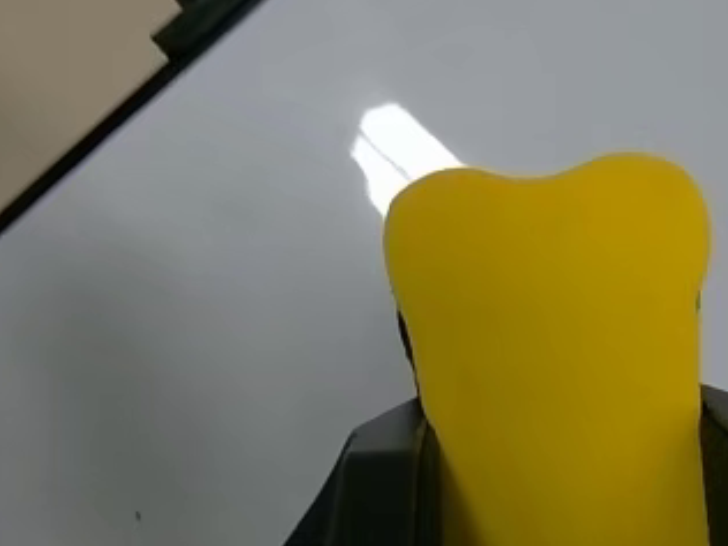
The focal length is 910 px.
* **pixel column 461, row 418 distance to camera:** 0.089 meters
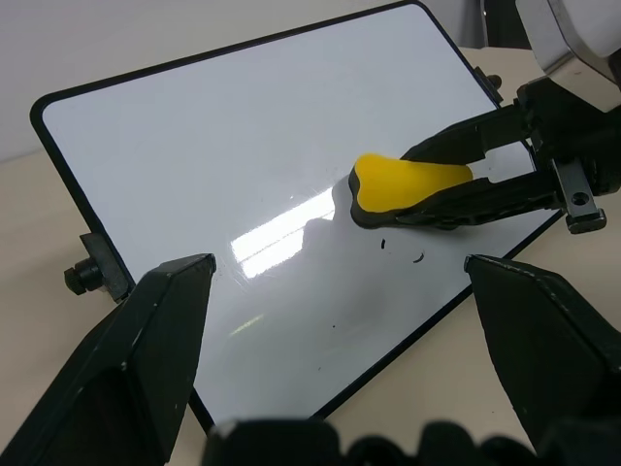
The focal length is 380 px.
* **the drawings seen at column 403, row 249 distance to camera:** 0.214 meters
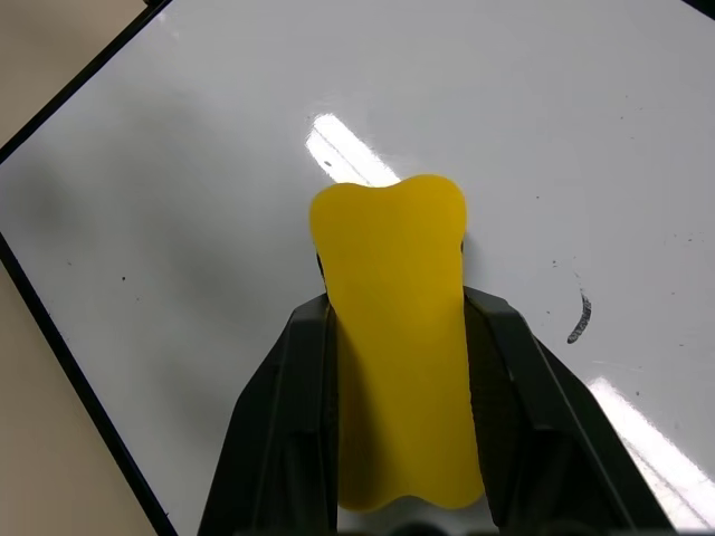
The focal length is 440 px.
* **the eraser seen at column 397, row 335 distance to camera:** 0.089 meters
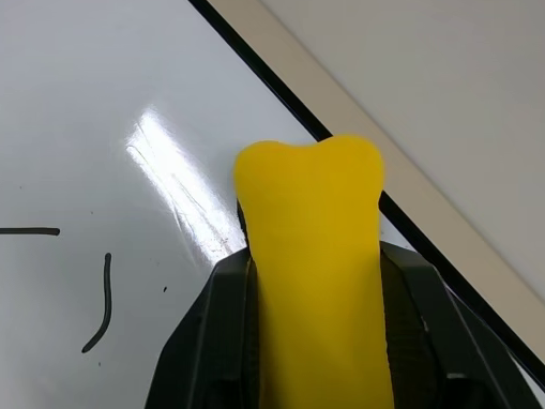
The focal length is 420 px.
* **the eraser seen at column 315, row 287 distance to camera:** 0.087 meters
